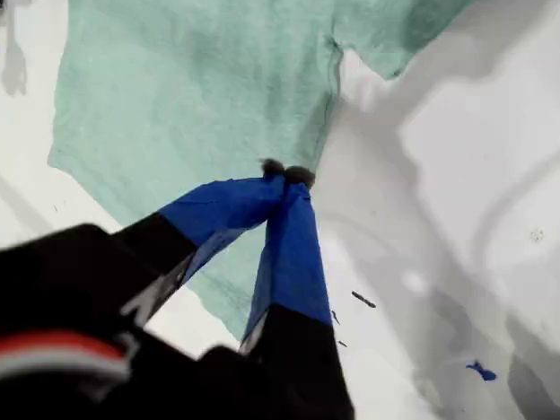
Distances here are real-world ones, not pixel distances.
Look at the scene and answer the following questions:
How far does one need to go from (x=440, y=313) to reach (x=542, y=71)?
125mm

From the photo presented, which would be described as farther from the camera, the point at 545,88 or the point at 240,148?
the point at 240,148

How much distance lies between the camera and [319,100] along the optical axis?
0.782 feet

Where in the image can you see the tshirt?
(190, 95)

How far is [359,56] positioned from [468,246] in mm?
109

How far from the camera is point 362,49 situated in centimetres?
22.1

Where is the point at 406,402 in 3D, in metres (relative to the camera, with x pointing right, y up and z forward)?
(0.073, -0.111, 0.255)

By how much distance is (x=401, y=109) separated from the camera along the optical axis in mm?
220

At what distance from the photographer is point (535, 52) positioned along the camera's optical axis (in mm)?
189

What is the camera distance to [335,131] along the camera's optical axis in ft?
0.787

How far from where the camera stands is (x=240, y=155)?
0.906 ft

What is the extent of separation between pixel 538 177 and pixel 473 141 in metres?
0.032

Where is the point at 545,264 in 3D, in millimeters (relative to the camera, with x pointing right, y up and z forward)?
(121, -25, 204)

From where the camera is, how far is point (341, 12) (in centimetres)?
22.0

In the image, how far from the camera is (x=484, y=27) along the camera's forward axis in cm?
19.5

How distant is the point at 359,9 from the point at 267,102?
0.070 metres
